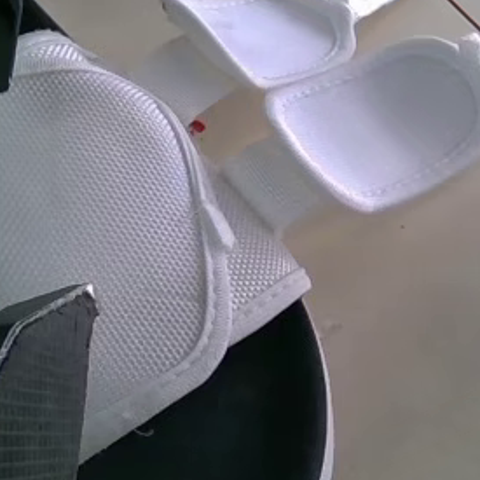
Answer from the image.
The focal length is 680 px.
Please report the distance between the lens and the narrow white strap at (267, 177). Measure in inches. 7.5 in from the camera.
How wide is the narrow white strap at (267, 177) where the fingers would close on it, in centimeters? Somewhere near 1.7 cm.
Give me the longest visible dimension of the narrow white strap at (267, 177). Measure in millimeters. It's about 26 mm long.
